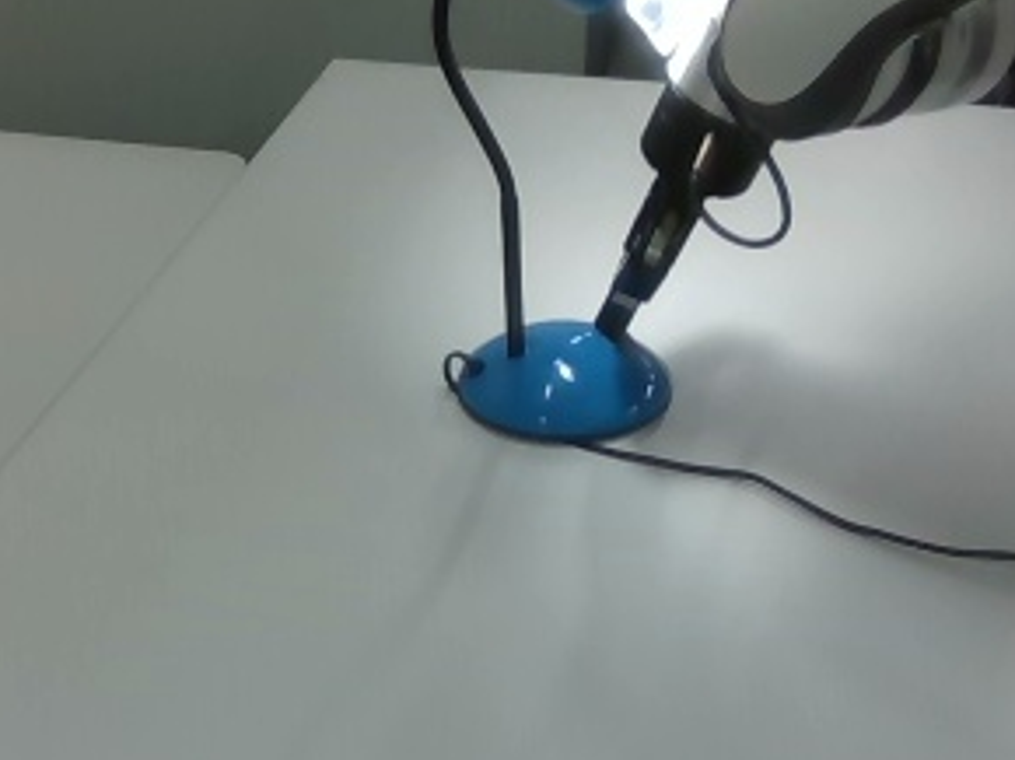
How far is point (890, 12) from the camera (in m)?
1.058
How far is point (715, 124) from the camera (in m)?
1.296
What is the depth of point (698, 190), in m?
1.294
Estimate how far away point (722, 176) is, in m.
1.287
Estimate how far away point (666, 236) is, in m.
1.309
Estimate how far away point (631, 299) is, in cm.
137.9
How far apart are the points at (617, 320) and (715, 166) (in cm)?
14.1
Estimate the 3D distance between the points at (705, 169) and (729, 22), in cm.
17.3
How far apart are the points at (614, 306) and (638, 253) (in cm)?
8.3
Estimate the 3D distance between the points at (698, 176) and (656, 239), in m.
0.045
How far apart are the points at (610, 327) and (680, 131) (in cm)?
15.8
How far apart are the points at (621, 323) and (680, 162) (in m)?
0.134
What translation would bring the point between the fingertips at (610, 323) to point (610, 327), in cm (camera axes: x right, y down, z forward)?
-0.2, 0.4, -1.3
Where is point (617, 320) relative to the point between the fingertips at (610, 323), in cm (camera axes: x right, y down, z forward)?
0.1, 0.0, -1.8
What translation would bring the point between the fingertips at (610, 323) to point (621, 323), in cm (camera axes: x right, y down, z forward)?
0.3, 0.3, -1.9
